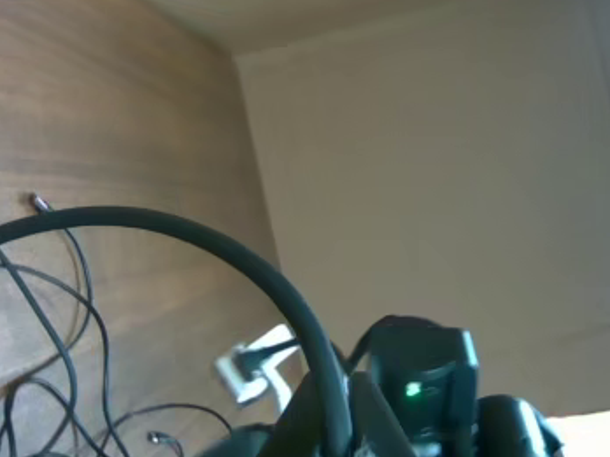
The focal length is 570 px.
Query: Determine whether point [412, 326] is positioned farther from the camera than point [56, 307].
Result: no
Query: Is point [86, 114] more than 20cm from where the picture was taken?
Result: yes
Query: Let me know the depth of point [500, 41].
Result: 96.4cm
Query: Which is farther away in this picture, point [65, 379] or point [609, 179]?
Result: point [609, 179]
